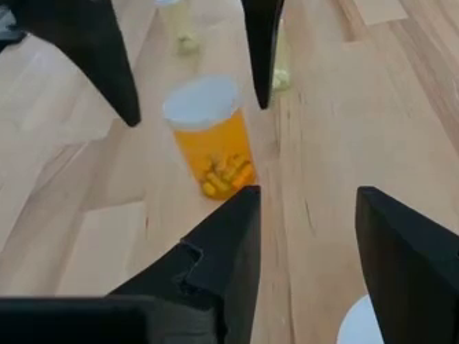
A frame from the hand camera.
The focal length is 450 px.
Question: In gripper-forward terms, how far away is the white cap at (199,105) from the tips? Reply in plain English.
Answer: 14.2 cm forward.

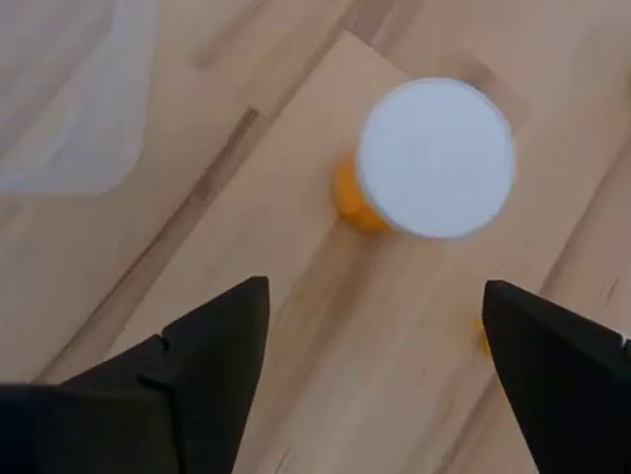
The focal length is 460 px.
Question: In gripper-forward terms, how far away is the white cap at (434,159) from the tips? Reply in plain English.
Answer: 2.5 cm forward.

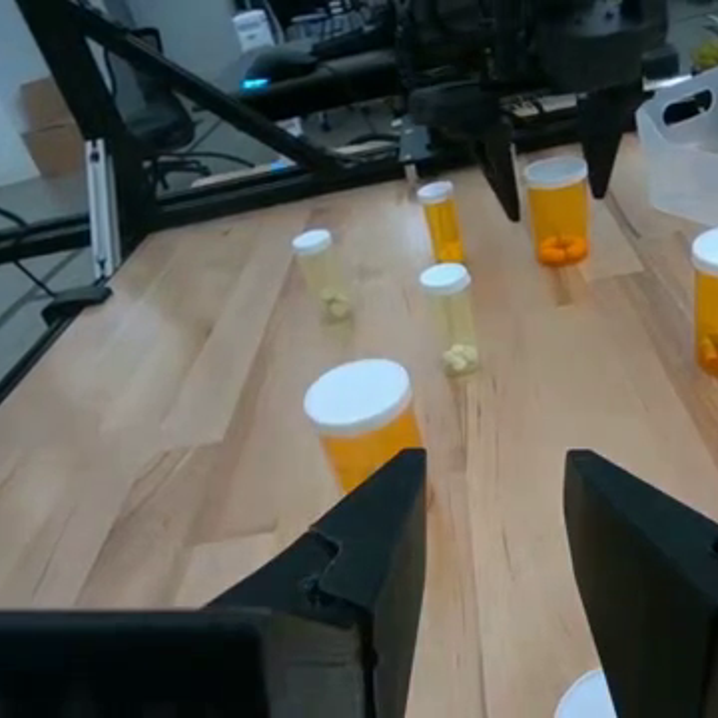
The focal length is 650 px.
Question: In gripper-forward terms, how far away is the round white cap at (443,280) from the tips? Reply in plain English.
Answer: 24.5 cm forward.

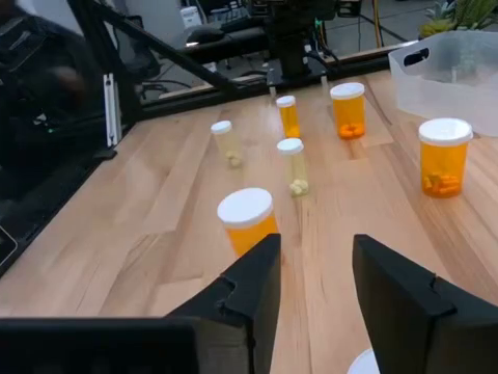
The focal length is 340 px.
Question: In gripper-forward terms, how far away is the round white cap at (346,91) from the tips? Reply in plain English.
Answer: 36.0 cm forward.

